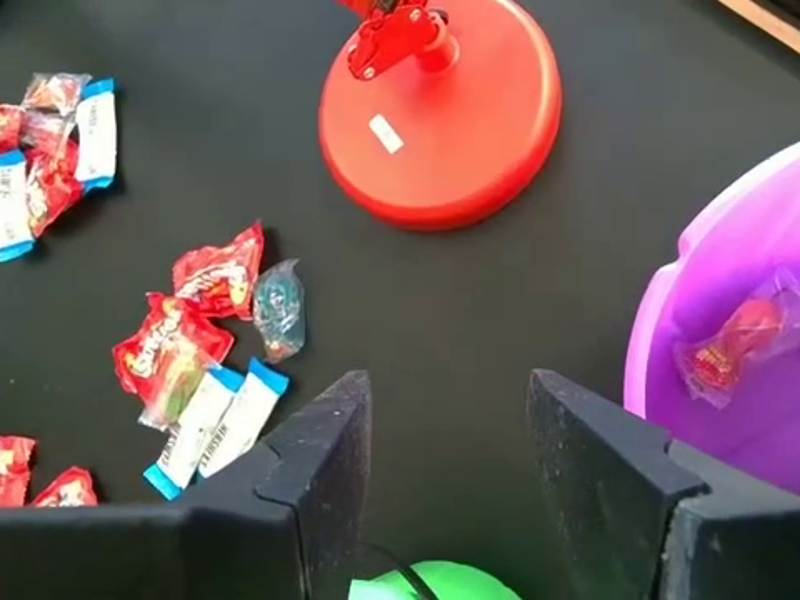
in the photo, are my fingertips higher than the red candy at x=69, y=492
yes
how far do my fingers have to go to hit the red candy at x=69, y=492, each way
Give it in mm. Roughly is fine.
259 mm to the left, then 213 mm down, then 222 mm forward
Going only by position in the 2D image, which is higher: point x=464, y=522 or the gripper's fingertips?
the gripper's fingertips
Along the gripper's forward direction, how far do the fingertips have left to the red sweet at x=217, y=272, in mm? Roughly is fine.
247 mm
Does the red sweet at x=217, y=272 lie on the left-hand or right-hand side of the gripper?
left
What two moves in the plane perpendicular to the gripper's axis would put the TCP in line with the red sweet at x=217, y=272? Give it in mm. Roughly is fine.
137 mm to the left, then 52 mm down
